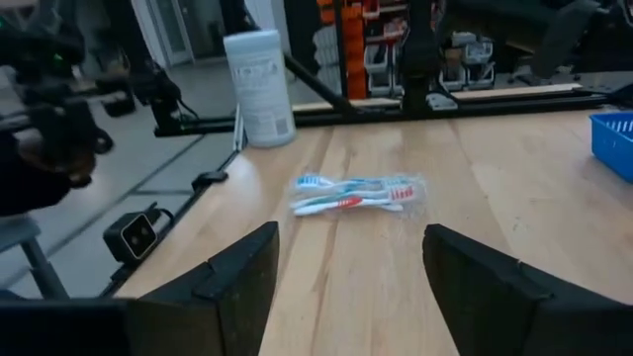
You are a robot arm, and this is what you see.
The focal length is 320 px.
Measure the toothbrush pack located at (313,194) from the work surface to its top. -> It's 0.027 metres tall.
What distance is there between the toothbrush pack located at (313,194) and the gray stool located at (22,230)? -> Close to 0.619 metres.
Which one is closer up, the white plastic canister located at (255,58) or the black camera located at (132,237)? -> The black camera is in front.
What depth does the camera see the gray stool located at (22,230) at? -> It's 0.630 metres away.
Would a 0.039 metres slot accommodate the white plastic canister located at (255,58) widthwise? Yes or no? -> no
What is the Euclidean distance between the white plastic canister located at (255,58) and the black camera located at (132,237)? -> Estimated: 0.355 metres.
